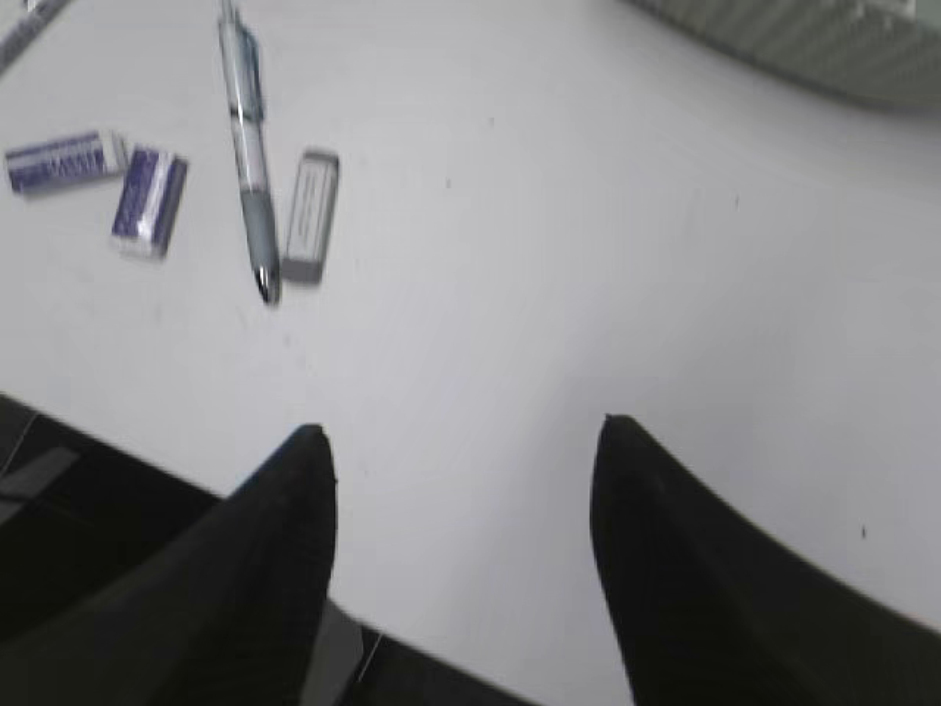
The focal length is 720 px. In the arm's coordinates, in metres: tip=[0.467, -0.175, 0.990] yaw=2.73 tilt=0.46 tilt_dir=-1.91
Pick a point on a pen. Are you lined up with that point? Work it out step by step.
Pen: at (240, 47)
Spot straight below the gripper: (474, 399)
Gap right in the picture ≈ -0.103 m
Gap up in the picture ≈ 0.156 m
Picture right, in the arm's axes = (cos(yaw), sin(yaw)) = (cos(2.73), sin(2.73)) = (-0.916, 0.400)
Picture up, in the arm's axes = (-sin(yaw), cos(yaw)) = (-0.400, -0.916)
Move = gap right · picture right + gap up · picture up = -0.103 · (-0.916, 0.400) + 0.156 · (-0.400, -0.916) = (0.032, -0.184) m
New position = tip + move = (0.467, -0.175) + (0.032, -0.184) = (0.499, -0.359) m
Length of the move = √(0.032² + (-0.184)²) = 0.187 m
Lined up (within 0.02 m)? 0.187 ≥ 0.02, so no
